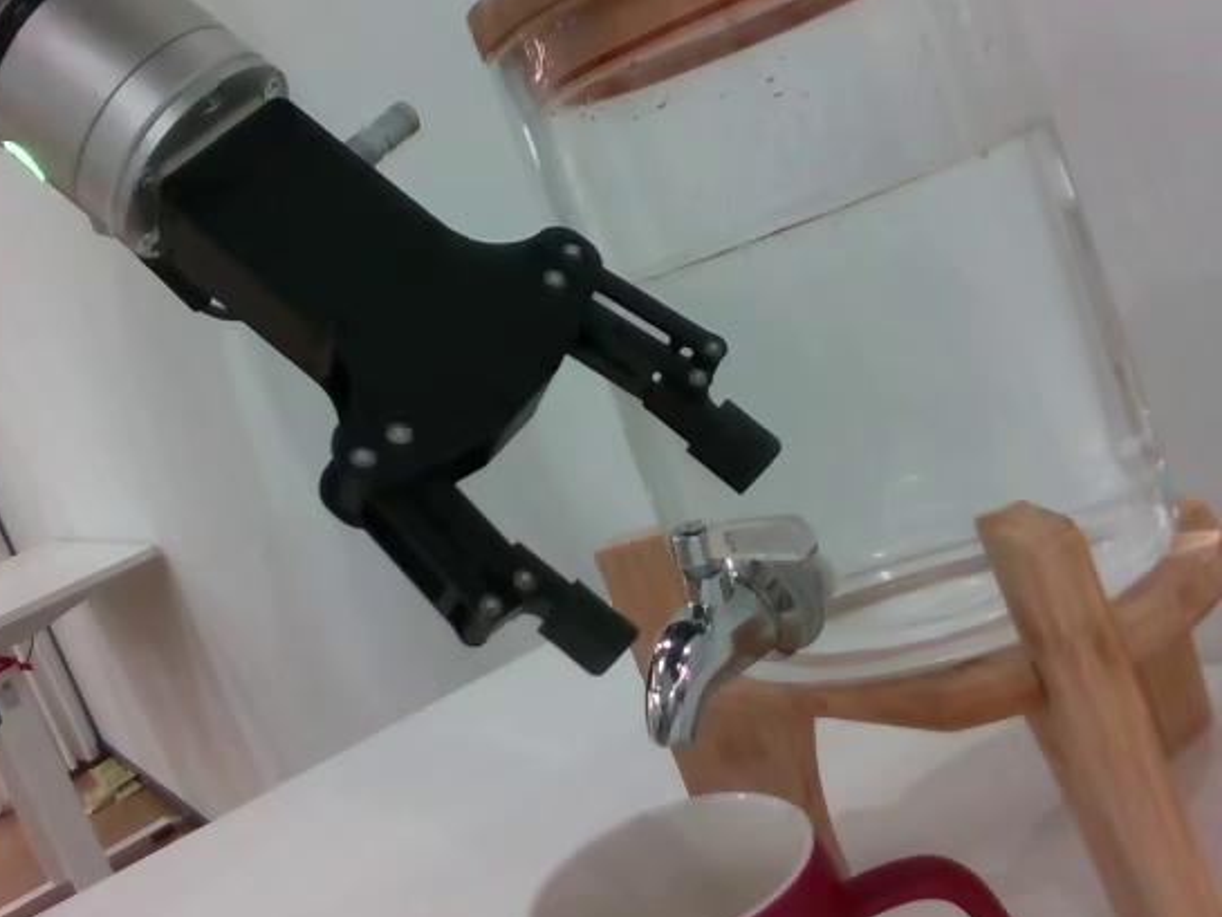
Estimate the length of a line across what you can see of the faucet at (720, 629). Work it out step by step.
True size ≈ 4.2 cm
Edges: (668, 621), (810, 645)
Apparent size = √((810 − 668)² + (645 − 621)²) = 144 px
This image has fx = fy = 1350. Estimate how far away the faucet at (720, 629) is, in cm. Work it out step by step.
Distance from the camera = focal length × true size / apparent size = 1350 × 4.2 / 144 = 39.4 cm
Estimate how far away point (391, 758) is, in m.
0.796
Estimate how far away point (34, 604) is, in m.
1.836
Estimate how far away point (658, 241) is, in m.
0.383
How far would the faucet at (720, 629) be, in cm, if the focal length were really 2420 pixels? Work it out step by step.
Distance from the camera = focal length × true size / apparent size = 2420 × 4.2 / 144 = 70.6 cm
